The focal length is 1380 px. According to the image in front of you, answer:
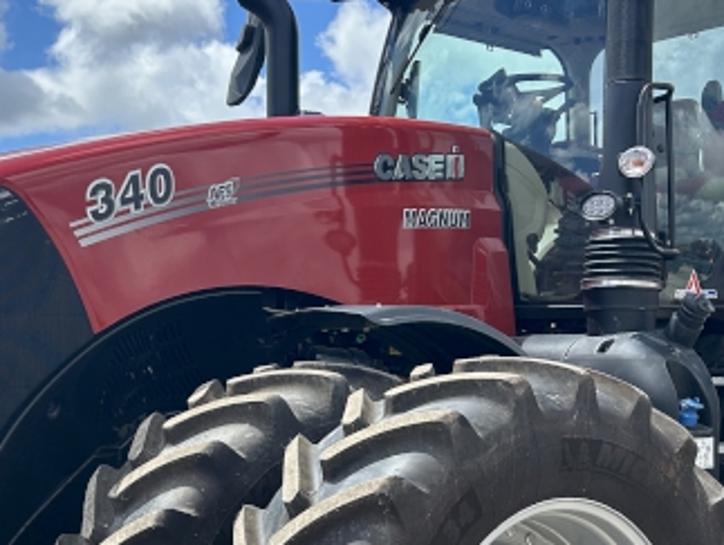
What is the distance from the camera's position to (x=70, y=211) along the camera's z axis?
3551mm

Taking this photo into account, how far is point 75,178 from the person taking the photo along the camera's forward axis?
357 centimetres

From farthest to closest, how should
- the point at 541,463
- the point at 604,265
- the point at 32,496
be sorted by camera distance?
1. the point at 604,265
2. the point at 32,496
3. the point at 541,463

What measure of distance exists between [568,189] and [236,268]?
141cm

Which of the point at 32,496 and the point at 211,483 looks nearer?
the point at 211,483

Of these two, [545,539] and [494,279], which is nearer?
[545,539]

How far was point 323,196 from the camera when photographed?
3.98m

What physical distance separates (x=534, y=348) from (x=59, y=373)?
4.78ft

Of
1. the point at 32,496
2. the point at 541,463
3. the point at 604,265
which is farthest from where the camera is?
the point at 604,265

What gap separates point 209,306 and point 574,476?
126 cm

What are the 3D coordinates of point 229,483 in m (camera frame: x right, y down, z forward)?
(-0.29, 0.46, 2.99)

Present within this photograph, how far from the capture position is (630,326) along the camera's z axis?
429cm

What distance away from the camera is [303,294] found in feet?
13.0

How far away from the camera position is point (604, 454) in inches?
122

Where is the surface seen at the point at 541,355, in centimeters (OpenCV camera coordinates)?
(55, 25, 421)

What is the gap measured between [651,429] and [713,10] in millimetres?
2346

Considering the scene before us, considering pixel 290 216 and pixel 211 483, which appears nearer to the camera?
pixel 211 483

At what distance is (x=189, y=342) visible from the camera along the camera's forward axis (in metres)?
3.86

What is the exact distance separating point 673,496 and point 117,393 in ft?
4.93

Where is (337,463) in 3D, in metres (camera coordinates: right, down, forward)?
(-0.05, 0.38, 2.77)

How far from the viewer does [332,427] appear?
3134 mm

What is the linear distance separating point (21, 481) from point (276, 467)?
2.67 ft

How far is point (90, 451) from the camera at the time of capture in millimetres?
3665
